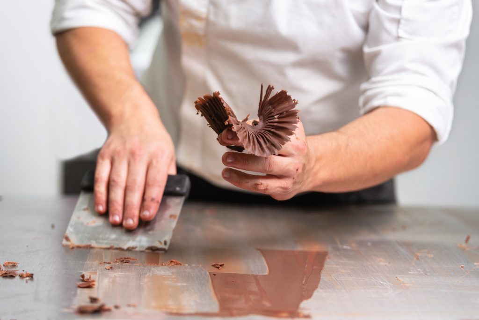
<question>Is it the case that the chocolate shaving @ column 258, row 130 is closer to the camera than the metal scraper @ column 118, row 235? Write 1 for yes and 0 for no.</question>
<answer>1</answer>
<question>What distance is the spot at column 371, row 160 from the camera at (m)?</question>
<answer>1.260 m</answer>
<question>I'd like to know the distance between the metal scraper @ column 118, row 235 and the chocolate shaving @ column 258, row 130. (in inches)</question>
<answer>13.1 in</answer>
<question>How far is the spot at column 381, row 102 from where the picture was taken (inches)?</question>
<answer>51.6 in</answer>
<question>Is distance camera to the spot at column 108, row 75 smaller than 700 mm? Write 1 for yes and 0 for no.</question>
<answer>0</answer>
